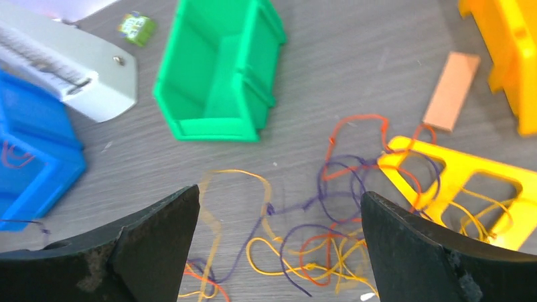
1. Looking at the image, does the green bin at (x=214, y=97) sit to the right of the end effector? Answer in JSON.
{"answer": false}
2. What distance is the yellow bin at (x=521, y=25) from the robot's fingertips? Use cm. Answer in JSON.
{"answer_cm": 20.5}
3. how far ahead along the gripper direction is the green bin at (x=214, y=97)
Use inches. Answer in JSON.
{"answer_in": 9.4}
